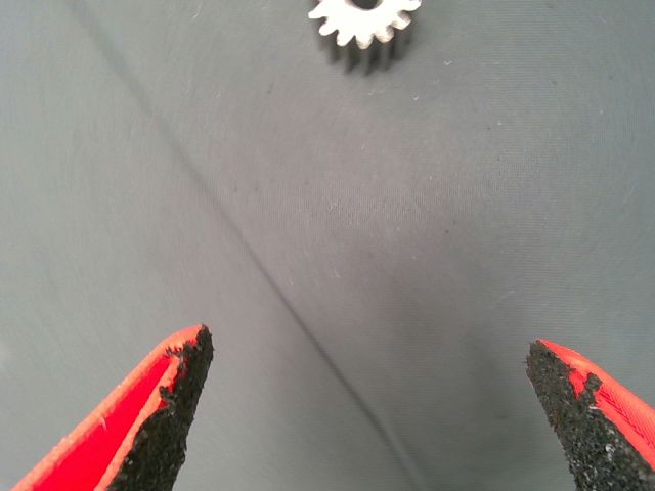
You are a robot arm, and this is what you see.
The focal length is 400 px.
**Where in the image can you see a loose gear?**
<363, 25>

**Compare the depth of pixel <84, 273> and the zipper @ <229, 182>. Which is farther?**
This photo doesn't show any zipper.

